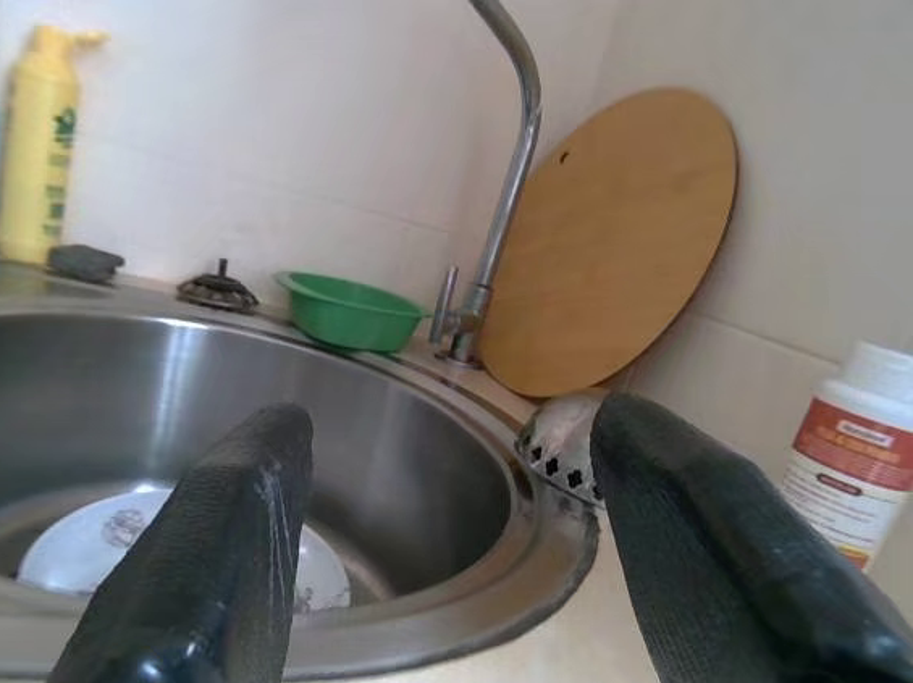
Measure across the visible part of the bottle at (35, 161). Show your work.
Real size ≈ 18.9 cm
Opposite edges: (13, 259), (64, 33)
Size in the image = √((64 − 13)² + (259 − 33)²) = 232 px
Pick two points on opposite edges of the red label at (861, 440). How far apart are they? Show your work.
Real size ≈ 2.4 cm
Opposite edges: (849, 474), (869, 420)
Size in the image = √((869 − 849)² + (474 − 420)²) = 58 px
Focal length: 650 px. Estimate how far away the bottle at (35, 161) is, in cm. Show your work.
Distance from the camera = focal length × real size / size in the image = 650 × 18.9 / 232 = 53.0 cm
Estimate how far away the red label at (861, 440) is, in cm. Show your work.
Distance from the camera = focal length × real size / size in the image = 650 × 2.4 / 58 = 26.9 cm
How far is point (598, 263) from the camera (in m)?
0.544
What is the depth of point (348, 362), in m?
0.565
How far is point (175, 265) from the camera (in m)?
0.629
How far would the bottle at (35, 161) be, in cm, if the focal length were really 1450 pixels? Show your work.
Distance from the camera = focal length × real size / size in the image = 1450 × 18.9 / 232 = 118.1 cm
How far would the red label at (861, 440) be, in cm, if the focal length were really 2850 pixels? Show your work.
Distance from the camera = focal length × real size / size in the image = 2850 × 2.4 / 58 = 117.9 cm
